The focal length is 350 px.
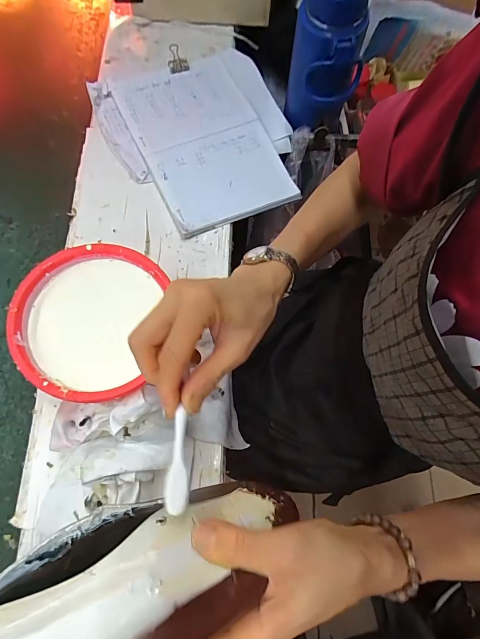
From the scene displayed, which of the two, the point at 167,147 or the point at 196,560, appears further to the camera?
the point at 167,147

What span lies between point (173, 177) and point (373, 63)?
1.467ft

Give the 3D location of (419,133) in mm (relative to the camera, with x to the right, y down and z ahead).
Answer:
(141, -143, 291)

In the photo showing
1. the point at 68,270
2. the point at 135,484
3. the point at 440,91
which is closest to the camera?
the point at 440,91

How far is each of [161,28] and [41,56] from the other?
313mm

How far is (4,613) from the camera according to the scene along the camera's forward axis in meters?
0.18

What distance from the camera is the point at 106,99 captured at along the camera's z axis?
24.09 inches

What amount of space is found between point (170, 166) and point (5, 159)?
30.34 inches

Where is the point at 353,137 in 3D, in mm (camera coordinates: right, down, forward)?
(196, -308, 638)

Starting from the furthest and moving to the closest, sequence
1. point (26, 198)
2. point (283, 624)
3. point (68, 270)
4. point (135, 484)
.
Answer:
point (26, 198)
point (68, 270)
point (135, 484)
point (283, 624)

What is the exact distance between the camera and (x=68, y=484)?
15.51 inches

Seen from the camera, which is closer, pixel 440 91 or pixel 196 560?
pixel 196 560

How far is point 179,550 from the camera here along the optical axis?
0.659ft

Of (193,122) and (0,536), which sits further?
(193,122)

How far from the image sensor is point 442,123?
0.27 meters

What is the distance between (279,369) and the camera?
519 mm

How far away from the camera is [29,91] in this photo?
899 mm

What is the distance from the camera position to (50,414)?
429 millimetres

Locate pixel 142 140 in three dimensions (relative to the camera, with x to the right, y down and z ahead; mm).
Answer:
(-158, -283, 592)

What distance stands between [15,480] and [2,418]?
8.7cm

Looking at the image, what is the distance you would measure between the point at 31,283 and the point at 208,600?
0.39 meters

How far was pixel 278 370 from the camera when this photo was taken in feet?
1.70

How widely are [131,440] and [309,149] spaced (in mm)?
567
